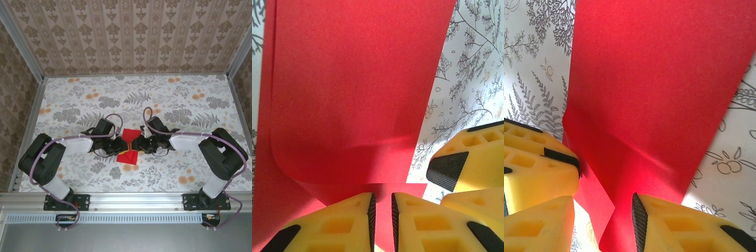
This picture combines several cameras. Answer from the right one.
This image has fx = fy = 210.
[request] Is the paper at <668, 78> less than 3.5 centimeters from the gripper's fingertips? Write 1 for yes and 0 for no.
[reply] 0
